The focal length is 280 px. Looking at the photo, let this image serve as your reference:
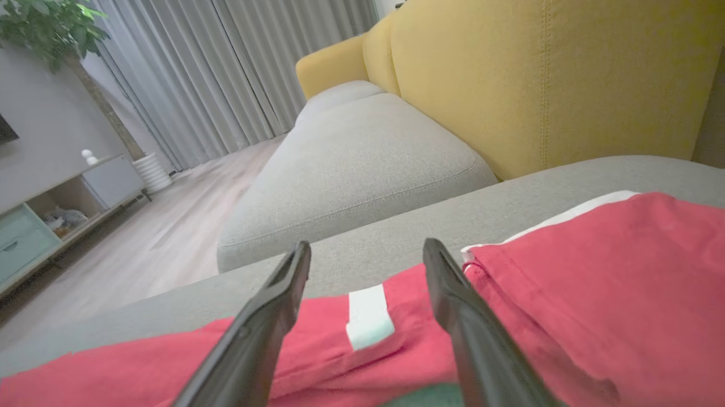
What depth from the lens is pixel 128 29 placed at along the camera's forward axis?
2.918 meters

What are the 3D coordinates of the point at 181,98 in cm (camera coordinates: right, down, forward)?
(-205.4, -119.0, 322.9)

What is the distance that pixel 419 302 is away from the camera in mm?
171

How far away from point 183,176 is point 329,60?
2.103 metres

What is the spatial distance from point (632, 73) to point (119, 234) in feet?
8.985

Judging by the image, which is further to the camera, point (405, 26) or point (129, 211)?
point (129, 211)

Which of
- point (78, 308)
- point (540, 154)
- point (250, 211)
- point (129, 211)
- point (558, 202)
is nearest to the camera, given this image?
point (558, 202)

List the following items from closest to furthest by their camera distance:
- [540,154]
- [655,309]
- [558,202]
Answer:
[655,309] → [558,202] → [540,154]

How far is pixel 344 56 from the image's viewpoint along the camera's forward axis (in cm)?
242.5

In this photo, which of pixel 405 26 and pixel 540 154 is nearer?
pixel 540 154

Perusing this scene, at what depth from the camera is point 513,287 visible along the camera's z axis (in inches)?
5.93

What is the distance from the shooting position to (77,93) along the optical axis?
2597 mm

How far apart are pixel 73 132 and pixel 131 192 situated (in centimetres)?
77.7

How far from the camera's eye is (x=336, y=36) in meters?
3.124

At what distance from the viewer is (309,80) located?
2.556 metres

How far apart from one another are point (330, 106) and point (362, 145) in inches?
38.50

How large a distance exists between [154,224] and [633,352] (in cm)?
243.3

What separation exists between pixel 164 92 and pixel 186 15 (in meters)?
0.850

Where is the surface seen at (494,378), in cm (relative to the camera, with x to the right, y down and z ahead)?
(2.9, 3.9, 5.8)

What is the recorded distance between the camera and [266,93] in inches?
129.27

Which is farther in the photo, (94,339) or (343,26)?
(343,26)

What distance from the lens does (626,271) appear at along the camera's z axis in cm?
14.3

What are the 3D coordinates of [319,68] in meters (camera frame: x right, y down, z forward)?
(-0.370, -1.163, 2.494)
